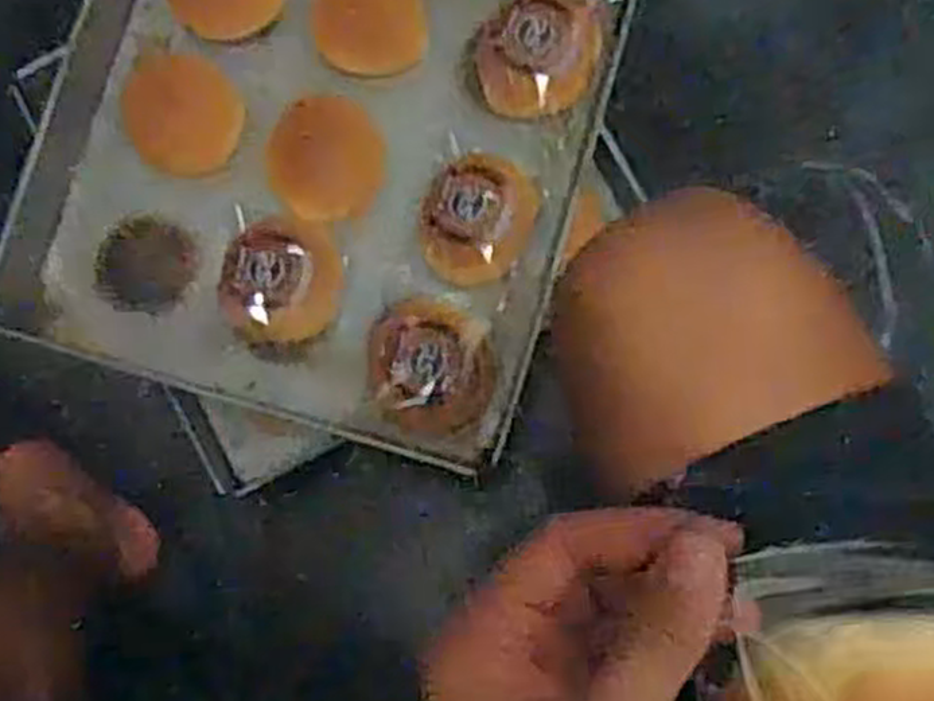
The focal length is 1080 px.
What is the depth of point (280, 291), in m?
0.840
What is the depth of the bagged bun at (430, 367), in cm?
85.8
